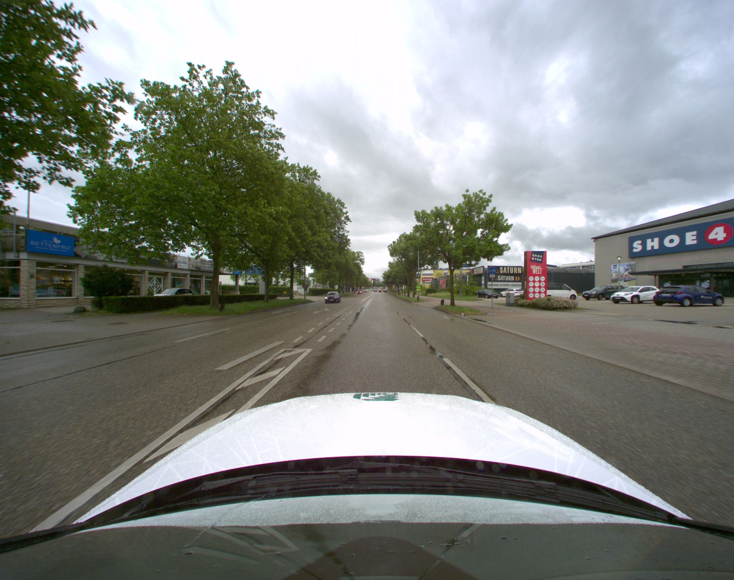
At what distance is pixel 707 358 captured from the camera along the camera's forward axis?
546cm

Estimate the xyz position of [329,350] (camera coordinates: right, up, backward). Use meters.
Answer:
(-1.09, -1.55, -6.99)

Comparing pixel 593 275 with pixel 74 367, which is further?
pixel 593 275

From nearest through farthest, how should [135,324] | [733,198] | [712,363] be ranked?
[712,363]
[135,324]
[733,198]

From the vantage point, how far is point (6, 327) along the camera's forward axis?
11.2m

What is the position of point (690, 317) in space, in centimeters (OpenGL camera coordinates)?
(1442, -132, -1244)

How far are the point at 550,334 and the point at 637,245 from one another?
4836cm

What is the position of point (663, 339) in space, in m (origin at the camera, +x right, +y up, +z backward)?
(7.85, -1.36, -7.40)

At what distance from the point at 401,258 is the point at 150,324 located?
39344 millimetres

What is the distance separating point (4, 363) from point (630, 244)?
61.8m

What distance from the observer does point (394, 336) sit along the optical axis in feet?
29.3

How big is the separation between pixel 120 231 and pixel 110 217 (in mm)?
823

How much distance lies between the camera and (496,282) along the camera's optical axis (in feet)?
185

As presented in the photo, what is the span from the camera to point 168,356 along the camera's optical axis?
6.63 m

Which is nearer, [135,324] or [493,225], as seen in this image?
[135,324]

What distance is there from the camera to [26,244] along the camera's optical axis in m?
18.6

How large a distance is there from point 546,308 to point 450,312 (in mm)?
6580

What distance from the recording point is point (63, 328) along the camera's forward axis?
438 inches

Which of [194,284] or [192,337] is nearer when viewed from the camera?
[192,337]

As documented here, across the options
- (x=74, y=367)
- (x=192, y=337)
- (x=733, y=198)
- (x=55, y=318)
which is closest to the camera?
(x=74, y=367)

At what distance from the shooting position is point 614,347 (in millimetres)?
6874

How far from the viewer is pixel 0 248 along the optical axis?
61.2 feet

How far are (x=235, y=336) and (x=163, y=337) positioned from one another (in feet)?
8.42
